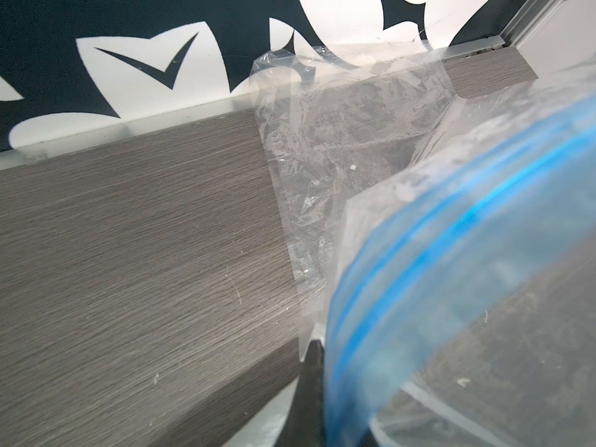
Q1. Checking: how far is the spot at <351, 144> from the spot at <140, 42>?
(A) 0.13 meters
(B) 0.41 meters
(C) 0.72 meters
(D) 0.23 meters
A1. (D)

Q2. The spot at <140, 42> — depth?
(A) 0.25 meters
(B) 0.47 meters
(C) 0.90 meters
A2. (A)

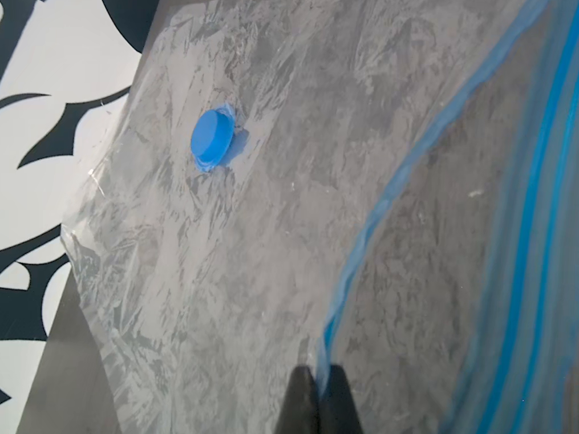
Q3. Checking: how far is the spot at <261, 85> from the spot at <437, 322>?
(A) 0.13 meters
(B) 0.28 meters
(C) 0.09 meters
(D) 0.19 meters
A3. (D)

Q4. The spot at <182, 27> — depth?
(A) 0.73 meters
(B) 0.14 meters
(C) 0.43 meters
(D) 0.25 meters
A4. (C)

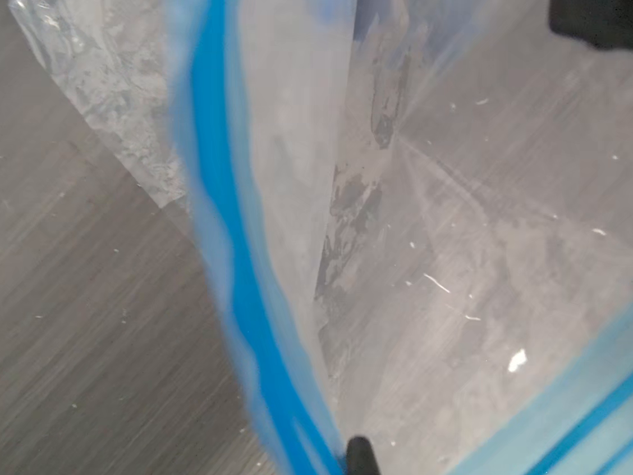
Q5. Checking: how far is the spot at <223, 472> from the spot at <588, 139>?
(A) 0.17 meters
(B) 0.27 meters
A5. (B)

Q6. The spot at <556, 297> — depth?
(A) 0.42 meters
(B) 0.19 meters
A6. (B)

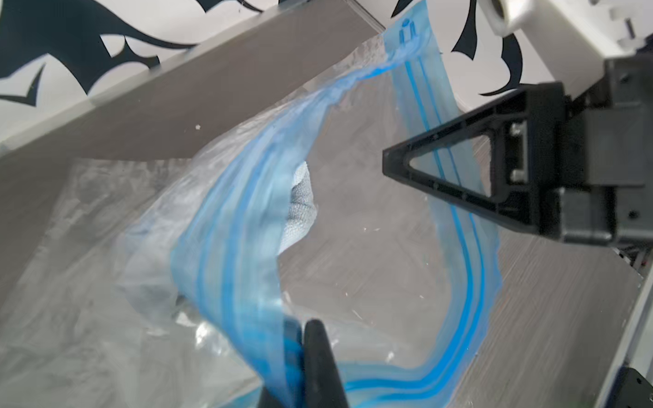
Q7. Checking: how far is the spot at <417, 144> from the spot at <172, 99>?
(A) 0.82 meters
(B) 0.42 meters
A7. (B)

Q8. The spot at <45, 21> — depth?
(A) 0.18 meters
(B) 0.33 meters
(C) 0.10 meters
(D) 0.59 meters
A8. (B)

